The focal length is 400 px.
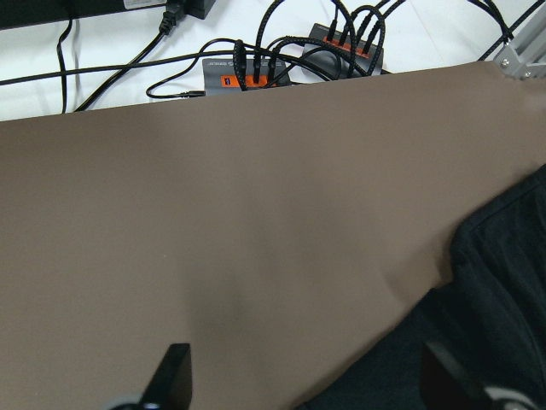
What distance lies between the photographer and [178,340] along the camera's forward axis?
25.5 cm

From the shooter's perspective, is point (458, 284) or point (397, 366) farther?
point (458, 284)

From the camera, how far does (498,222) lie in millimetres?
332

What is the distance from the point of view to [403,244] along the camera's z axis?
1.024 feet

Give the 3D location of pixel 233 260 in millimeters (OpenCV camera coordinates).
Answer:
(-29, 38, 284)

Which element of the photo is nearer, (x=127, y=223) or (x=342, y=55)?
(x=127, y=223)

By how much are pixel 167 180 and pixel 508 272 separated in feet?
0.903

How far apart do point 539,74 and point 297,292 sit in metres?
0.354

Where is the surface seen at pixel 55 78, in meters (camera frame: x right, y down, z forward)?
(-0.220, -0.130, 0.399)

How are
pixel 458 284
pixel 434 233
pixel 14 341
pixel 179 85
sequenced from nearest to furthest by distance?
pixel 14 341
pixel 458 284
pixel 434 233
pixel 179 85

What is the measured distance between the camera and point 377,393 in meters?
0.258

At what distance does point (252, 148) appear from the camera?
0.328m

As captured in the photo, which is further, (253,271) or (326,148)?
(326,148)

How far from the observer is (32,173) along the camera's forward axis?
0.946ft

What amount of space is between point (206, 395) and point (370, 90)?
29.2 centimetres

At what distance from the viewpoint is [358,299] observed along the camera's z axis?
285 mm

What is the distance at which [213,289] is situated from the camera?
27.3 cm

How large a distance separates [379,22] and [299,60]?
88 millimetres

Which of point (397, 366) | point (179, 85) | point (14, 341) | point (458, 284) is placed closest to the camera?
point (14, 341)

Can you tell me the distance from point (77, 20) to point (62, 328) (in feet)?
1.148

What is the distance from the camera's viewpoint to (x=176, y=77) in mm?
423

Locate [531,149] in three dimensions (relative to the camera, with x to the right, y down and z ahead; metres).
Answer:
(0.247, -0.055, 0.379)

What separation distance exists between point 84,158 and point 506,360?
34.0 cm
